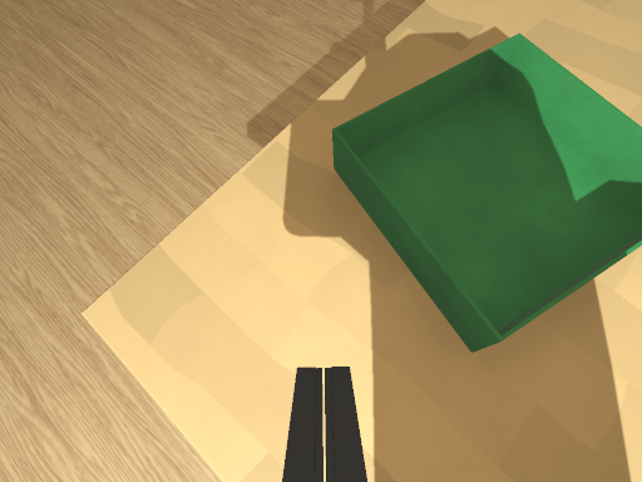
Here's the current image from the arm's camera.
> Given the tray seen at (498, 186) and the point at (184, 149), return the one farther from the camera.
The point at (184, 149)
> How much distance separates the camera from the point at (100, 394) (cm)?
Approximately 87.0 centimeters
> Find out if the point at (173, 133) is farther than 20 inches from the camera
Yes
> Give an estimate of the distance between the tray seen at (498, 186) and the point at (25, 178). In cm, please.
Approximately 140.8 centimeters
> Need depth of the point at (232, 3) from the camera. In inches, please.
Approximately 57.3 inches
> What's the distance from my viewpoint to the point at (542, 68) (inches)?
Approximately 11.1 inches
